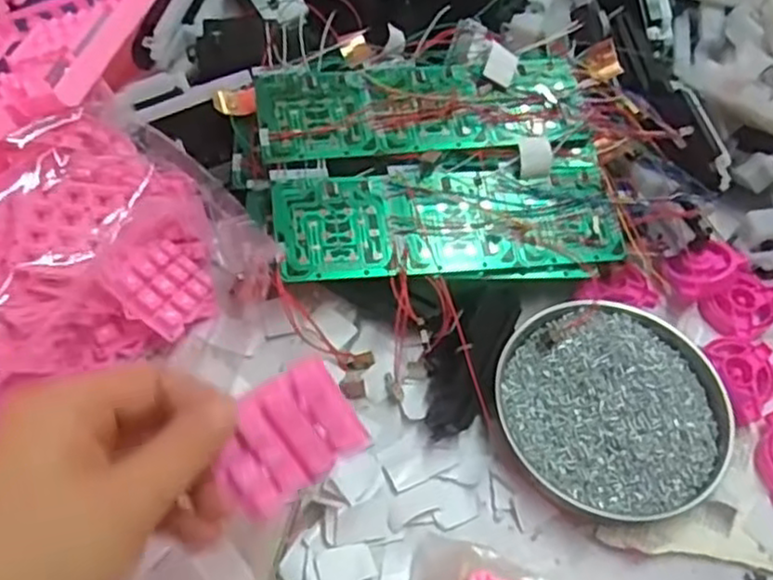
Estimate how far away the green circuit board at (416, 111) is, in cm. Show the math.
Edge pixels: (257, 117), (578, 92)
Real span ≈ 21.3 cm
Span in pixels = √((578 − 257)² + (117 − 92)²) = 322 px
Focal length ≈ 720 px
Distance from the camera = focal length × real span / span in pixels = 720 × 21.3 / 322 = 47.6 cm
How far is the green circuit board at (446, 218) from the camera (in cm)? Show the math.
Edge pixels: (274, 232), (614, 211)
Real span ≈ 21.1 cm
Span in pixels = √((614 − 274)² + (232 − 211)²) = 341 px
Distance from the camera = focal length × real span / span in pixels = 720 × 21.1 / 341 = 44.6 cm
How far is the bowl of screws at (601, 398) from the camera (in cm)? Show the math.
Edge pixels: (496, 410), (733, 410)
Real span ≈ 14.1 cm
Span in pixels = 733 − 496 = 237 px
Distance from the camera = focal length × real span / span in pixels = 720 × 14.1 / 237 = 42.8 cm
